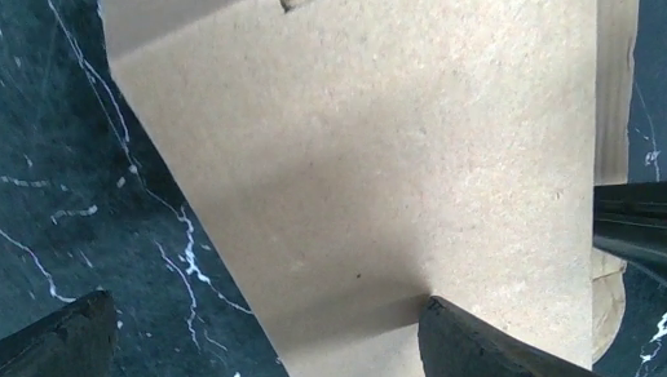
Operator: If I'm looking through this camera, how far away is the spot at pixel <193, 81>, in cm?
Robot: approximately 9.8 cm
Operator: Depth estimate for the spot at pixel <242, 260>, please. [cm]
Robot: approximately 12.2 cm
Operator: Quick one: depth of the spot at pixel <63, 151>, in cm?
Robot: approximately 14.5 cm
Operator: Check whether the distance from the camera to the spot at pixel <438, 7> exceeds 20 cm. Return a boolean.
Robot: false
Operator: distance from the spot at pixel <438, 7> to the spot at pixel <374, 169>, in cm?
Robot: approximately 3.4 cm
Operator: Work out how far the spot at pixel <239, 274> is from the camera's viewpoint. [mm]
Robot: approximately 123 mm
